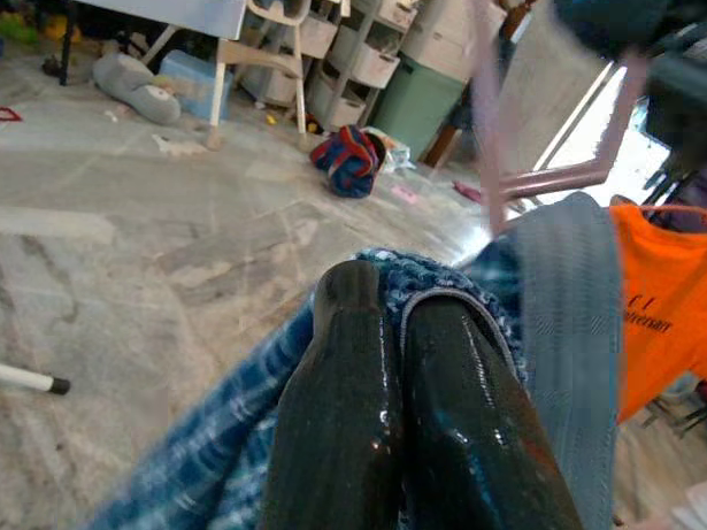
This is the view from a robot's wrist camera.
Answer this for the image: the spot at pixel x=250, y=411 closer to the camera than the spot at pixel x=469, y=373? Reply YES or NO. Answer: NO.
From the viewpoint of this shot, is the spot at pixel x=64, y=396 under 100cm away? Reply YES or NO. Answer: YES.
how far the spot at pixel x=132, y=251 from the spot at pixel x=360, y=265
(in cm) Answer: About 121.2cm.
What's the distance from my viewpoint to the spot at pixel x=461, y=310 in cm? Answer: About 7.4cm.
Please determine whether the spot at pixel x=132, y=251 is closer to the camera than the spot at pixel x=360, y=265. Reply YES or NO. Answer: NO.
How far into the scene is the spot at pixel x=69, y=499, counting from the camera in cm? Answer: About 71.4cm.
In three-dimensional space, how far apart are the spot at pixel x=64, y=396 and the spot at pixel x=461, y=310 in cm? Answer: About 94.5cm.
